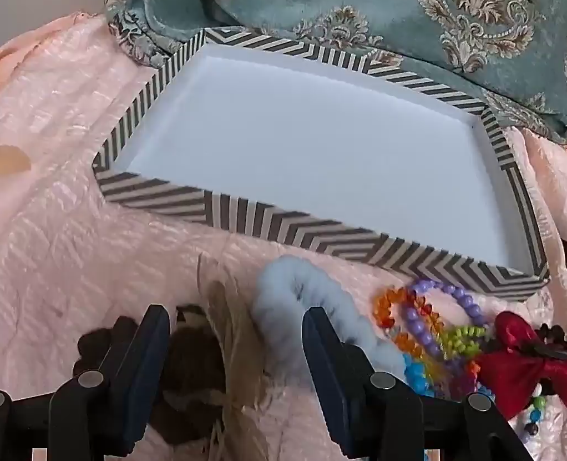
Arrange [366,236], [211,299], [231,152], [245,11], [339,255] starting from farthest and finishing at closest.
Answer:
1. [245,11]
2. [231,152]
3. [339,255]
4. [366,236]
5. [211,299]

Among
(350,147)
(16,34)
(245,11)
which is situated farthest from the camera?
(16,34)

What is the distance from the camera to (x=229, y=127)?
274 mm

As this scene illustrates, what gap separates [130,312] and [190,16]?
1.188 feet

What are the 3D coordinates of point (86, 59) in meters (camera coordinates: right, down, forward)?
(-0.230, -0.211, 0.326)

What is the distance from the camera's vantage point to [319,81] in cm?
33.4

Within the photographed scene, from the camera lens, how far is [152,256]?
0.19 meters

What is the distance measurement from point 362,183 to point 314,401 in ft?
0.54

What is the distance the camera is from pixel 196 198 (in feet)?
0.63

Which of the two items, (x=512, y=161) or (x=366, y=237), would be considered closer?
(x=366, y=237)

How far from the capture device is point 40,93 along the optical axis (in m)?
0.27

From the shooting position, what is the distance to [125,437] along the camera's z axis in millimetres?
59

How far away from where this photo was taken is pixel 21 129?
0.25 m

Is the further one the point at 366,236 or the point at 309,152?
the point at 309,152

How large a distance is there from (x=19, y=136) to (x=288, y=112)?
10.12 inches

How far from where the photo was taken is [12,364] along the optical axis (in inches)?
5.07

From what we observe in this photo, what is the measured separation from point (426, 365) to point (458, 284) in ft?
0.21

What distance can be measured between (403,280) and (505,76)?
380 millimetres

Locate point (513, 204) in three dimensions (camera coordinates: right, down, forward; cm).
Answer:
(20.9, -2.3, 25.7)

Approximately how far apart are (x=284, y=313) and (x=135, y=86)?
0.28 meters

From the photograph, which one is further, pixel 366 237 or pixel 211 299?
pixel 366 237

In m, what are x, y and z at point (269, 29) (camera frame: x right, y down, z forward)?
(-0.009, -0.238, 0.357)

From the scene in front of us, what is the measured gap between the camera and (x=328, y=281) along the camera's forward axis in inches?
6.19
